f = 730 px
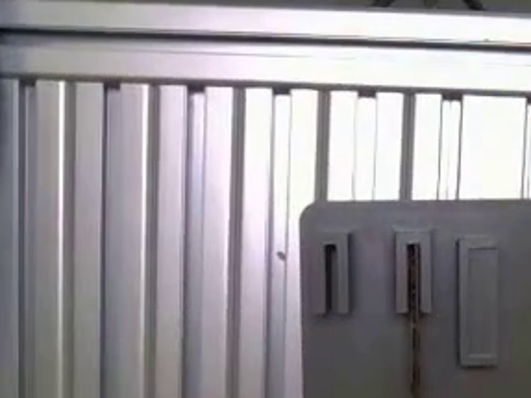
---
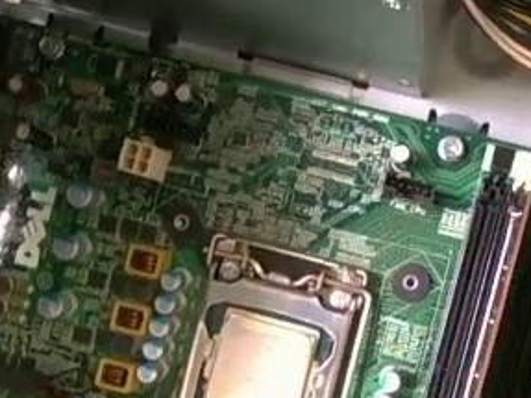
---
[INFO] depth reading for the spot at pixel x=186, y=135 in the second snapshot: 24.3 cm
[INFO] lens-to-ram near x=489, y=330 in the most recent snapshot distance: 18.6 cm
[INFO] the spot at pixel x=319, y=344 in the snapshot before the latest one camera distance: 33.5 cm
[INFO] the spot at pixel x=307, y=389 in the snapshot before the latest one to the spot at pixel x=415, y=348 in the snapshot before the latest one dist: 5.4 cm
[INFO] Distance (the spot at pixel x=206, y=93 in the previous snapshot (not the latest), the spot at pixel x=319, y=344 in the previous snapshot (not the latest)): 12.8 cm
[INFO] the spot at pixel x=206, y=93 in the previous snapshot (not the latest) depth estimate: 35.8 cm
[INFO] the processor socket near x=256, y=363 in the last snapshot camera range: 22.5 cm
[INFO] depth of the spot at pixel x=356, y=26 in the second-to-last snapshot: 34.5 cm
